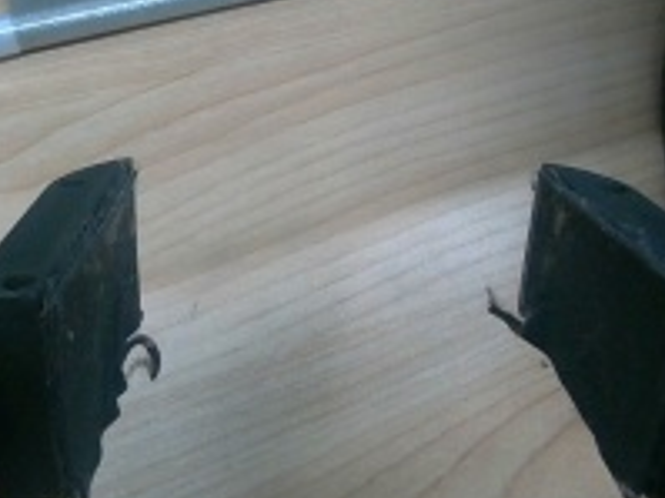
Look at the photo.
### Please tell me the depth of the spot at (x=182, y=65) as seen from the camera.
203 millimeters

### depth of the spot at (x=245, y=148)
191 millimeters

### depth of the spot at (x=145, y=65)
202 millimeters

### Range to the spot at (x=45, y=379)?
71 millimeters

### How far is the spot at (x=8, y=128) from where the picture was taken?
186 millimeters

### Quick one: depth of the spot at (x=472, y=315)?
173 millimeters

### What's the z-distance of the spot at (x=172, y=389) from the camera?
157 millimeters

